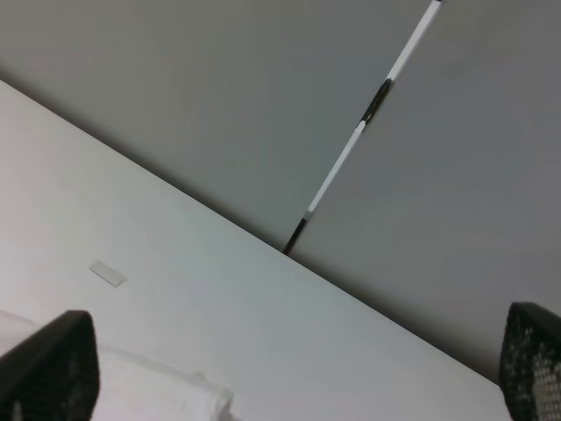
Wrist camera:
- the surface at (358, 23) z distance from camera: 38 centimetres
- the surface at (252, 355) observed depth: 45 centimetres
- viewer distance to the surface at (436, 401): 48 centimetres
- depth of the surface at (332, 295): 51 centimetres
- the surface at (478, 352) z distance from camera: 53 centimetres
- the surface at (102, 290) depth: 44 centimetres
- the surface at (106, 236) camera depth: 47 centimetres
